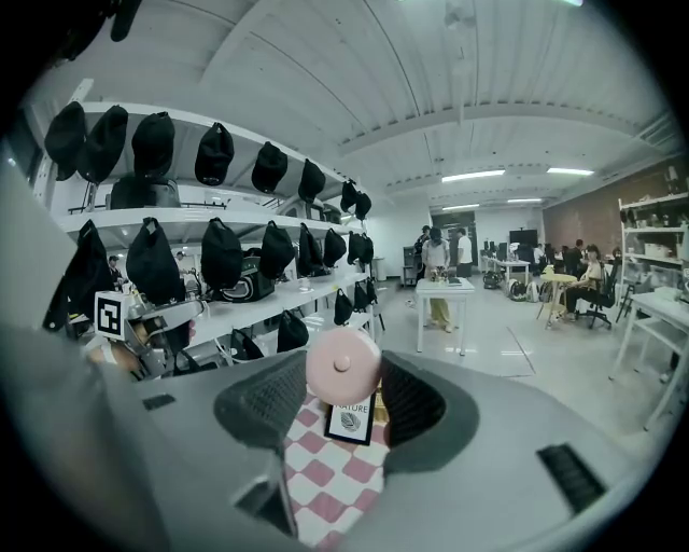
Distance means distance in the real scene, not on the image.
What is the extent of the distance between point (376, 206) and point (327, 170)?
4020mm

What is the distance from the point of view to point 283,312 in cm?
72.9

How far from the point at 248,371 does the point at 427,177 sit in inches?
167.69

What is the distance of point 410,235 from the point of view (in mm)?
4423

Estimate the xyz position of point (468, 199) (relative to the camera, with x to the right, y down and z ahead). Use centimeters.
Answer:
(353.7, -205.2, 368.3)

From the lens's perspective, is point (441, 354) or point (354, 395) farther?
point (441, 354)

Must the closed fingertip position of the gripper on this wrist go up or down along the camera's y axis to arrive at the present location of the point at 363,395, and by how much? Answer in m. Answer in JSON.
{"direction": "down", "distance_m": 0.033}

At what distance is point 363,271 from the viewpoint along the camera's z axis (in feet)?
5.018

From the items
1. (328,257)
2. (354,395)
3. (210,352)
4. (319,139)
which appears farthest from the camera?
(319,139)

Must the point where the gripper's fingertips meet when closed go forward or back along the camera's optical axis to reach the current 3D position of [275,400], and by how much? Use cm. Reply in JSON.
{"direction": "back", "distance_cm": 3.8}

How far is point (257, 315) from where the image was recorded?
62.3cm

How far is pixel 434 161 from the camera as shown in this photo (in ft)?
8.100

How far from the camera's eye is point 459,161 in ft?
7.723

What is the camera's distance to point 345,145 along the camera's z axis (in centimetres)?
200.6

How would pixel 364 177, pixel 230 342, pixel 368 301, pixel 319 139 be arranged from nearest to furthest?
pixel 230 342, pixel 368 301, pixel 319 139, pixel 364 177

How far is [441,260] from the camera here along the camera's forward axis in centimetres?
214.1

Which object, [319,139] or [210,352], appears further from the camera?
[319,139]

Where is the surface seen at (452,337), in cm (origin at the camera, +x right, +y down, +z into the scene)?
(144.6, 87.5, 182.7)

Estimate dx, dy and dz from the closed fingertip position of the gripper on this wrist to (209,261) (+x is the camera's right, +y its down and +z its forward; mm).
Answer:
(-428, -88, 326)

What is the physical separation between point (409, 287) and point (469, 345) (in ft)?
10.478

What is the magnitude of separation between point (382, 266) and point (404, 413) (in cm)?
493.0

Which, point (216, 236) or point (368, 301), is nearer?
point (216, 236)

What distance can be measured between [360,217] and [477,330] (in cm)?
222.6

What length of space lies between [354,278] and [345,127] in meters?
1.958

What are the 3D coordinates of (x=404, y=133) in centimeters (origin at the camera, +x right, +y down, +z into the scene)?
(75.1, -173.8, 157.7)

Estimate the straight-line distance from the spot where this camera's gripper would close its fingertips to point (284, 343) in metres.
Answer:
0.680

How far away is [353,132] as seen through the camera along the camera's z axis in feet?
5.841
